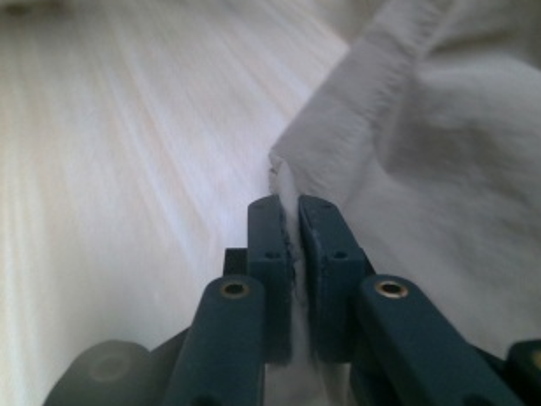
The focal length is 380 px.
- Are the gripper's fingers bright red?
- No, they're dark.
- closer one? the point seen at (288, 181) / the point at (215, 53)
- The point seen at (288, 181)
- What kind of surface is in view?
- It is a light surface with a wood-grain look.
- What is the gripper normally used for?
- Grasping and holding objects
